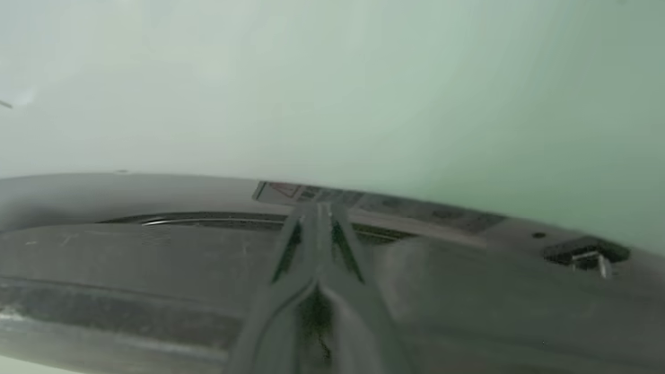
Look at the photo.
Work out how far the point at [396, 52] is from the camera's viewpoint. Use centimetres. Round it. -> 8 centimetres
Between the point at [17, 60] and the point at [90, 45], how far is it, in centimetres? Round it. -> 2 centimetres
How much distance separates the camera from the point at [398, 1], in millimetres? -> 70 millimetres
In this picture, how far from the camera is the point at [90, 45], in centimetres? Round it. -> 8 centimetres
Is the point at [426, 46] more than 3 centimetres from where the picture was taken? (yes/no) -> Yes
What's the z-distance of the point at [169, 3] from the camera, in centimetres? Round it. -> 7 centimetres
